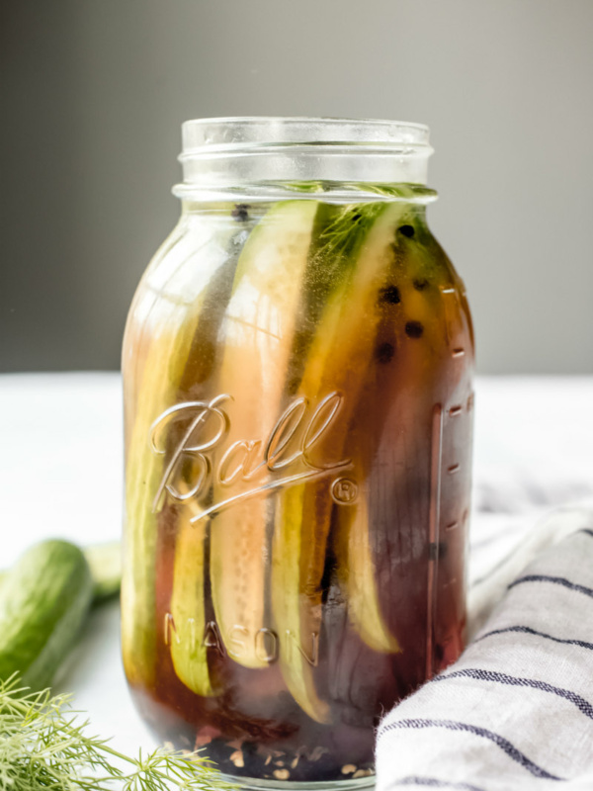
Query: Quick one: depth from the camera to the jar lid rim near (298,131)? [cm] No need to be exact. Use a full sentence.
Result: In this image, the depth of the jar lid rim near (298,131) is roughly 36cm.
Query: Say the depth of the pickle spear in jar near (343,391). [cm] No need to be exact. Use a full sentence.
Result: The pickle spear in jar near (343,391) sits 35cm from the camera.
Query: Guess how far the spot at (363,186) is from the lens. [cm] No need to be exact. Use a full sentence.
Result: From where the picture was taken, the spot at (363,186) is about 36cm away.
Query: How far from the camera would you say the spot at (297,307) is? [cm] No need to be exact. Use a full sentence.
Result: The spot at (297,307) lies at roughly 35cm from the camera.
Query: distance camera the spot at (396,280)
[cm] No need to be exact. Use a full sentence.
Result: Along the camera's viewing axis, the spot at (396,280) is 36cm out.
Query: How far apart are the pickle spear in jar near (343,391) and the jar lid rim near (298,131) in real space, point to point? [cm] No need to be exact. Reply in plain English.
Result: Straight-line distance, the pickle spear in jar near (343,391) to the jar lid rim near (298,131): 7cm.
